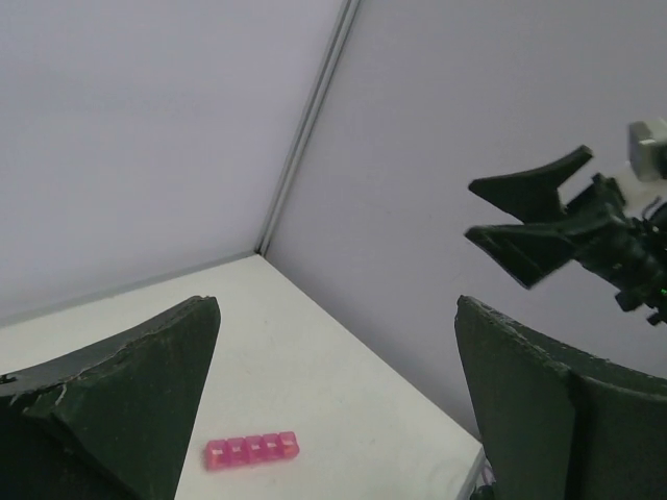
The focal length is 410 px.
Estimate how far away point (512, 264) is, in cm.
38.3
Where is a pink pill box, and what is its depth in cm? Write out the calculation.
Location: (237, 452)
Opposite edges: (205, 456), (297, 443)
Span in pixels = √((297 - 205)² + (456 - 443)²) = 93 px
True span ≈ 14.3 cm
Distance from the camera = focal length × true span / span in pixels = 410 × 14.3 / 93 = 63.0 cm
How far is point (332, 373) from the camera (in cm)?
84.6
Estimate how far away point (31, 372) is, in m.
0.076
